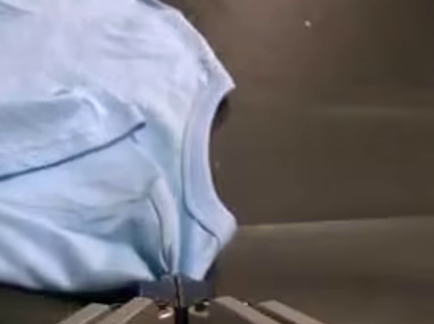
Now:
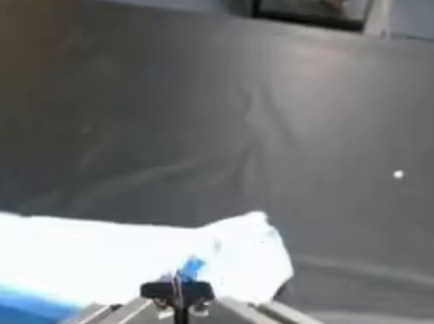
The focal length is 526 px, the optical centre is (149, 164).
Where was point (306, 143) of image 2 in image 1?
[234, 10]
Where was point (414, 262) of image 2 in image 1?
[319, 78]
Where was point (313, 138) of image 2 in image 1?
[240, 7]
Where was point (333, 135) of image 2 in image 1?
[256, 4]
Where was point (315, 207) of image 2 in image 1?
[243, 49]
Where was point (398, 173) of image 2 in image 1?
[308, 26]
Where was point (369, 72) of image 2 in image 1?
out of view
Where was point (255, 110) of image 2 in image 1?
out of view
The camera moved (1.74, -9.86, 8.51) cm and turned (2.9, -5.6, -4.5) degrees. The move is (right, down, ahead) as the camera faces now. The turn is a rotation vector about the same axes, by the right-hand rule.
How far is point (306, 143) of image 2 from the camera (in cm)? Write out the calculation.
Match in image 1: (234, 10)
Lens distortion: small
Without the rotation = (234, 10) rotated by (-2.9, 5.6, 4.5) degrees = (297, 45)
Parallax in y = 45 - 143 = -98 px
Pixels from centre = 45 - 164 = -119 px
Depth = (focal length * move down - pixels from centre * move ahead) / parallax = (526 * (-9.86) - (-119) * 8.51) / (-98) = (-5186.36 - (-1012.69)) / (-98) = -4173.67 / (-98) = 42.6 cm
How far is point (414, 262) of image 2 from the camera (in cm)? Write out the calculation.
Match in image 1: (319, 78)
Lens distortion: small
Without the rotation = (319, 78) rotated by (-2.9, 5.6, 4.5) degrees = (382, 118)
Parallax in y = 118 - 262 = -144 px
Pixels from centre = 118 - 164 = -46 px
Depth = (focal length * move down - pixels from centre * move ahead) / parallax = (526 * (-9.86) - (-46) * 8.51) / (-144) = (-5186.36 - (-391.46)) / (-144) = -4794.9 / (-144) = 33.3 cm
